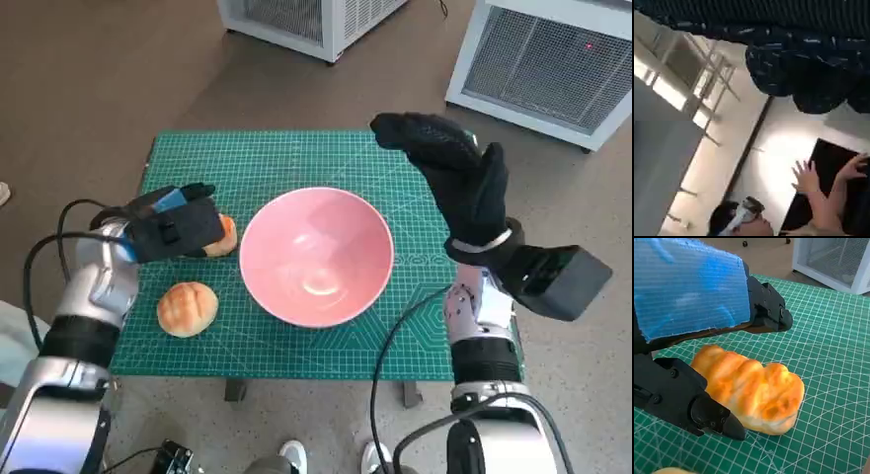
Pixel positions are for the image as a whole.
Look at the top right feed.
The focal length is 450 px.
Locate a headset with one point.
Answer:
(752, 207)

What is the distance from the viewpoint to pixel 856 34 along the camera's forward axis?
0.076 metres

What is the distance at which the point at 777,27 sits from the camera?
0.283 ft

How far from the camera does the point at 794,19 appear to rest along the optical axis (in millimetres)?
83

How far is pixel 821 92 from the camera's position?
5.03 inches

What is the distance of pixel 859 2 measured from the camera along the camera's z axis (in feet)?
0.240
